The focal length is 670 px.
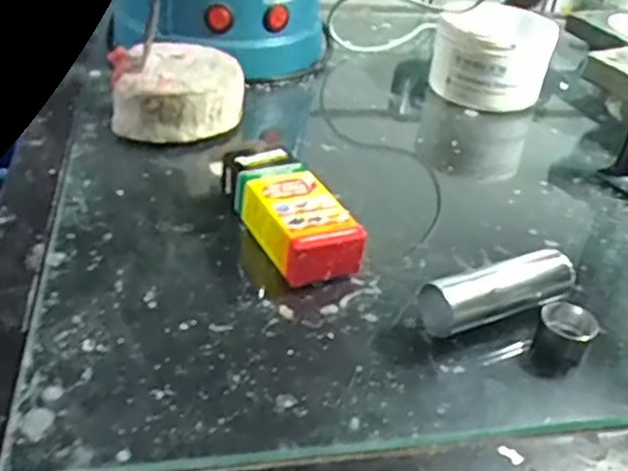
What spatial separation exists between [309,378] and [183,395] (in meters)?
0.05

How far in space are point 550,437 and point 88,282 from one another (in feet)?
0.71

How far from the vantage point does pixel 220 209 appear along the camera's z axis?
379mm

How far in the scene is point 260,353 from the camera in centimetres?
29.1

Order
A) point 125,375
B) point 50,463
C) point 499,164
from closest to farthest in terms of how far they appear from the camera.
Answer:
point 50,463 → point 125,375 → point 499,164

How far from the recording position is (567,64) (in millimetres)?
692

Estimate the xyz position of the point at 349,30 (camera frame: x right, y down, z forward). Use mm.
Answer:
(38, -222, 723)

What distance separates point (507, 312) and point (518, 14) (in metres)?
0.35

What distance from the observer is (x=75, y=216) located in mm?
362

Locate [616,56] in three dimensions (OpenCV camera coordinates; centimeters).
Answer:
(22.3, -13.1, 49.2)

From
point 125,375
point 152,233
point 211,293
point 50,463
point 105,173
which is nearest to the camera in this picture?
point 50,463

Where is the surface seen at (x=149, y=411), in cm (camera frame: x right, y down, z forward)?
(-6.4, 6.8, 25.9)

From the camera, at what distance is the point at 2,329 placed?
0.29 meters

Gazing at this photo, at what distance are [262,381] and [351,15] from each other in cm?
53.9

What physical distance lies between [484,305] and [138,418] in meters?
0.16

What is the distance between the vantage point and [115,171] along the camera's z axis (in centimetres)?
40.6

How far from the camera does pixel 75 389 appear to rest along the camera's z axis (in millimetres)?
263

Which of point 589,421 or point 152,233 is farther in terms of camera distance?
point 152,233

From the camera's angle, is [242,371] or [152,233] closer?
[242,371]

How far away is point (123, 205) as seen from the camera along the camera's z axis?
0.38 m

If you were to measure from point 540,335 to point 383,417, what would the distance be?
87mm

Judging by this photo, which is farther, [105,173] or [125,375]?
[105,173]

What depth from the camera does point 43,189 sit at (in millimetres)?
386
